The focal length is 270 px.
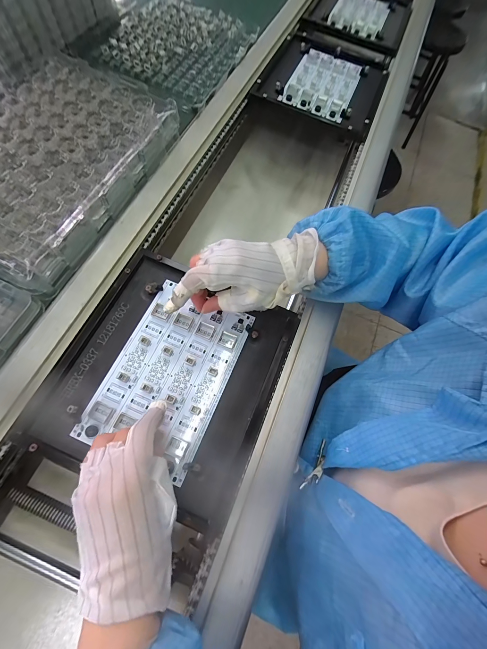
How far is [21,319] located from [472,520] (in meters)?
0.442

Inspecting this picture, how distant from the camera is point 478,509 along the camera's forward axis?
18.0cm

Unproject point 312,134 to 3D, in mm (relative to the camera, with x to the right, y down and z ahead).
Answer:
(157, -437, 622)

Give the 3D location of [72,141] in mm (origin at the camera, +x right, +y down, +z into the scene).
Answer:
(-227, -244, 361)

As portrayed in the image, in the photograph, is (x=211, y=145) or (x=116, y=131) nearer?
(x=116, y=131)

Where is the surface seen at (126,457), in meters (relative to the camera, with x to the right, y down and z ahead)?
(-0.094, 0.107, 0.219)

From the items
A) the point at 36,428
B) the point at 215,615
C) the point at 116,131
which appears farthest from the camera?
the point at 116,131

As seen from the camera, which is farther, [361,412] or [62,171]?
[62,171]

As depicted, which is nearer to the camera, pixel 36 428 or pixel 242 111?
pixel 36 428

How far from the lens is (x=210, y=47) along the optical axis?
20.02 inches

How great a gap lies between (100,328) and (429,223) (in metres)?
0.430

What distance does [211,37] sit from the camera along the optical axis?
1.721ft

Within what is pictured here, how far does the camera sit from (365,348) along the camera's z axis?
3.989ft

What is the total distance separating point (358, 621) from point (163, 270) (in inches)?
15.15

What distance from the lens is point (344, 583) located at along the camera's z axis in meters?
0.217

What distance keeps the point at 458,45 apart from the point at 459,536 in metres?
2.727

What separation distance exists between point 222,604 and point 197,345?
0.808 feet

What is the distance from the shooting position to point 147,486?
21.4 centimetres

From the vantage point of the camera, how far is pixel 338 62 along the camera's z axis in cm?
59.4

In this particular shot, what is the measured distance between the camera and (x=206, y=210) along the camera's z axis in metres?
0.534

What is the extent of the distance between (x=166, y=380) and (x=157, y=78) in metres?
0.523

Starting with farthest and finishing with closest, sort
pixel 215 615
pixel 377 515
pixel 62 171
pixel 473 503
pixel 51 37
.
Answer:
pixel 51 37
pixel 62 171
pixel 215 615
pixel 377 515
pixel 473 503

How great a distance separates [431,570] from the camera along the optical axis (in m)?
0.167
